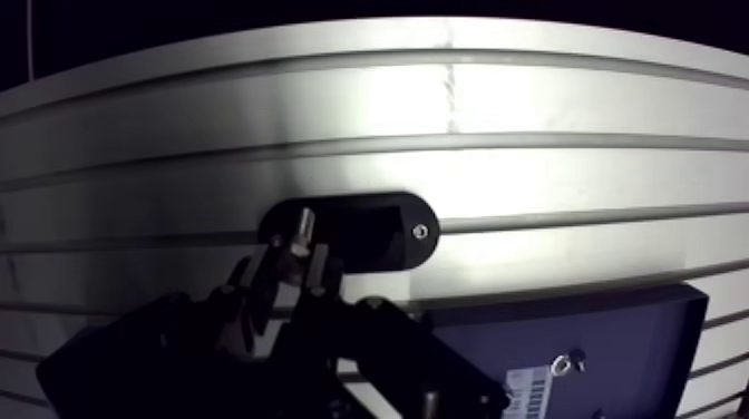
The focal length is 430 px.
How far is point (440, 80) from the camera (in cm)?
23.3
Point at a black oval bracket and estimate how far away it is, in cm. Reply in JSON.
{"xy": [378, 227], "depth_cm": 23.3}
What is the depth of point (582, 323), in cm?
26.1
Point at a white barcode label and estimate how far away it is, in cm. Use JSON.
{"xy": [528, 380], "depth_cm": 26.8}
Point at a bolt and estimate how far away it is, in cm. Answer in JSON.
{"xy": [419, 232], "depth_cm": 24.0}
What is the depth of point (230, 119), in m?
0.24
